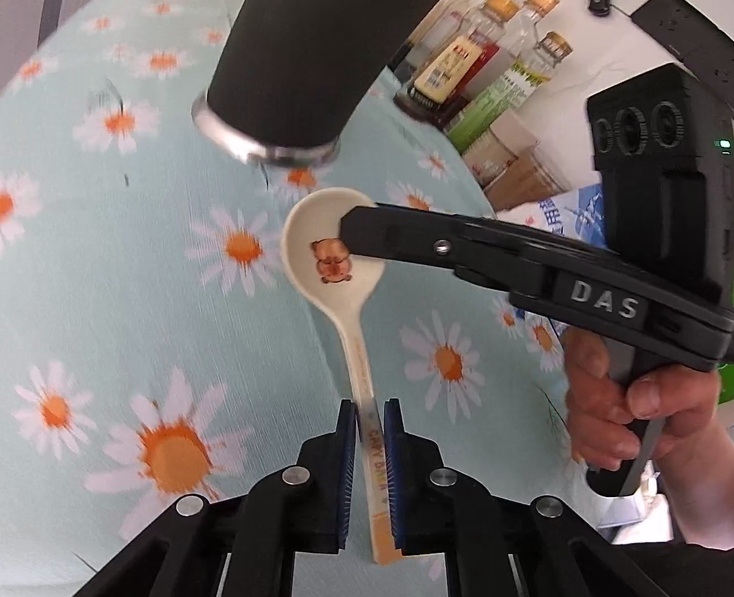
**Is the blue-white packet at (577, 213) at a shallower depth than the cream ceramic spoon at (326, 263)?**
No.

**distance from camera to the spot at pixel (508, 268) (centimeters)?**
~9.6 cm.

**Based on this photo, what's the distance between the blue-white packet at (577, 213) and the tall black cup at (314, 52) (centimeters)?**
~26.0 cm.

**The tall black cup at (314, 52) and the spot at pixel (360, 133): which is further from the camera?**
The spot at pixel (360, 133).

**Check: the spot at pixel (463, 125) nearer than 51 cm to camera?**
Yes.

